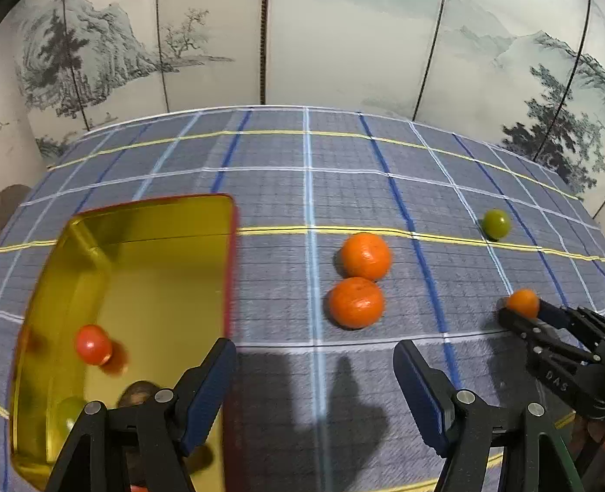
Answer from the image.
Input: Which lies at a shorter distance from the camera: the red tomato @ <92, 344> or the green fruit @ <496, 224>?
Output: The red tomato.
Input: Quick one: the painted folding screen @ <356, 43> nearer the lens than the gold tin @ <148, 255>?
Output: No.
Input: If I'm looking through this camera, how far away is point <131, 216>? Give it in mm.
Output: About 204 millimeters.
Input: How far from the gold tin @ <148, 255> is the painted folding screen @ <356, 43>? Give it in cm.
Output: About 77.6 centimeters.
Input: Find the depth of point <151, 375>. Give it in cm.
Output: About 15.1 centimeters.
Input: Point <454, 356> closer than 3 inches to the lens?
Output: No.
